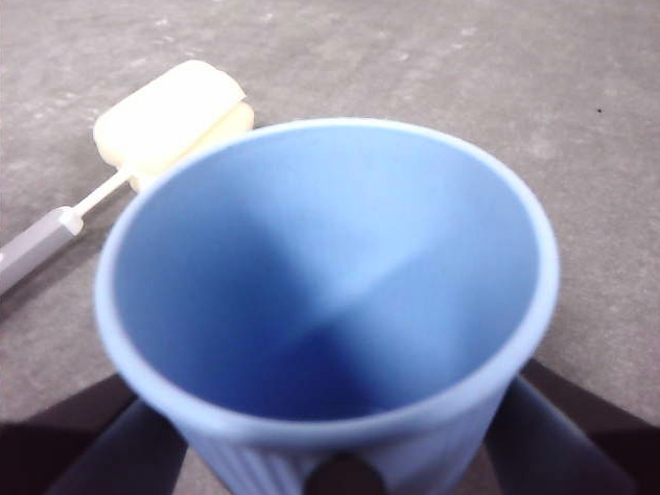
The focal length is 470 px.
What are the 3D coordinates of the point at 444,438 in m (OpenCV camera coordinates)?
(0.017, 0.028, 0.069)

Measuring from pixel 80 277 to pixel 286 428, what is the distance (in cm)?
20.6

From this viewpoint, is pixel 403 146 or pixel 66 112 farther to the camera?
pixel 66 112

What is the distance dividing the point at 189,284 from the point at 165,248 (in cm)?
1.1

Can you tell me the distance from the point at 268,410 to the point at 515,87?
274mm

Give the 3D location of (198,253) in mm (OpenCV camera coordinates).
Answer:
(-30, 1, 110)

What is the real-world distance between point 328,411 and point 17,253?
6.95 inches

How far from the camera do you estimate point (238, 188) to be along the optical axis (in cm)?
11.3

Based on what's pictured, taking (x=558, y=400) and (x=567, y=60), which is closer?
(x=558, y=400)

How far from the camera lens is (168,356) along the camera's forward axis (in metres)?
0.096

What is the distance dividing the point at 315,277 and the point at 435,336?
37 millimetres

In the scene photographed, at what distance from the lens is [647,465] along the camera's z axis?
0.076m

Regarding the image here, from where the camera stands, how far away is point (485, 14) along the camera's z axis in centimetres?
39.7

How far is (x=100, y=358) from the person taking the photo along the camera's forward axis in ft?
0.651

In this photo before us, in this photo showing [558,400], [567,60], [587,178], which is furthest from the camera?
[567,60]

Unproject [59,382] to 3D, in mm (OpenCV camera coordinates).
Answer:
(-109, 54, 192)

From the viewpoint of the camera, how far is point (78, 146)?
0.311 m

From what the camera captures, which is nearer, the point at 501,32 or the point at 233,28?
the point at 501,32

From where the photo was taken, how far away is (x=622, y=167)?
0.821 ft

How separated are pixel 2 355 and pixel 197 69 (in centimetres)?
17.2

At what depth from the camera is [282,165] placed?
11.5cm

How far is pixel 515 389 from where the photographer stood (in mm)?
105

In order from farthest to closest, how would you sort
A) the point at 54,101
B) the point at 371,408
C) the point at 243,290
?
the point at 54,101, the point at 371,408, the point at 243,290
